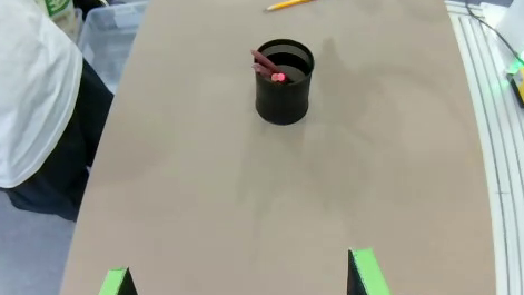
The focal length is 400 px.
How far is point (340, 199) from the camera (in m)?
0.54
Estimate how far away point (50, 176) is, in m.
0.79
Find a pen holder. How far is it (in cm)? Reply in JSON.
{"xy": [282, 101], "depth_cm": 55.0}
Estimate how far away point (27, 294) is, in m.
1.42
